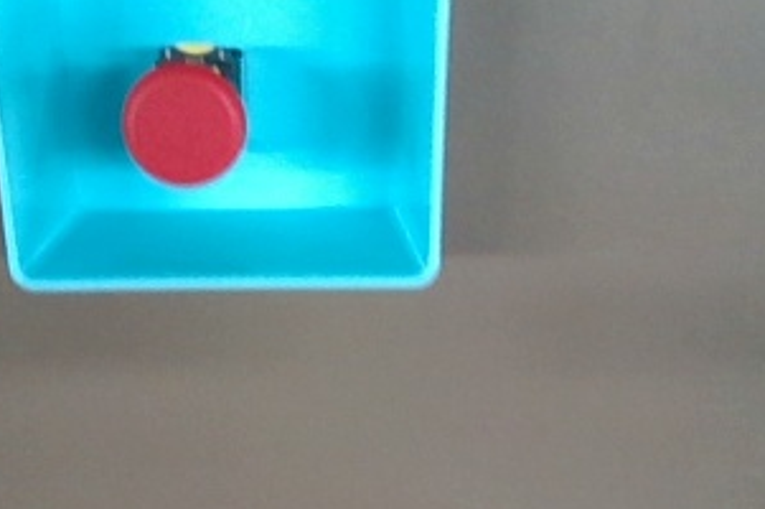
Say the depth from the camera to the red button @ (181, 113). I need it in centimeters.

30.0 centimeters

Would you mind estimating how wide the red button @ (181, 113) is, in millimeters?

37 millimeters

